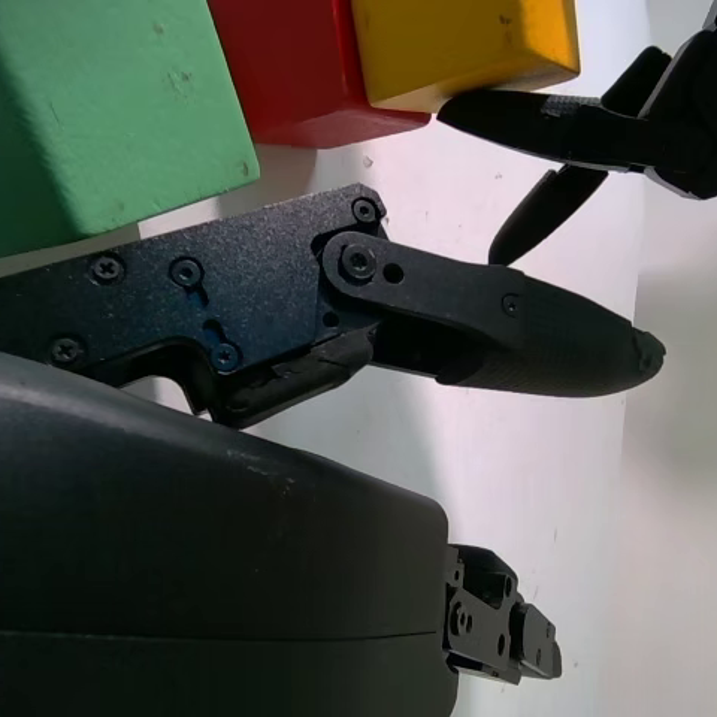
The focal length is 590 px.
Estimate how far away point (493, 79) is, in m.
0.15
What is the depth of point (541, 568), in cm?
40.2
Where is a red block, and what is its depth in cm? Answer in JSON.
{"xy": [289, 48], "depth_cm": 15.3}
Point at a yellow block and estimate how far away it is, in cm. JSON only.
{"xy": [427, 51], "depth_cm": 14.0}
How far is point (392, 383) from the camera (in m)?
0.25
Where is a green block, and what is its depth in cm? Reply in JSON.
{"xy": [69, 120], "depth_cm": 9.1}
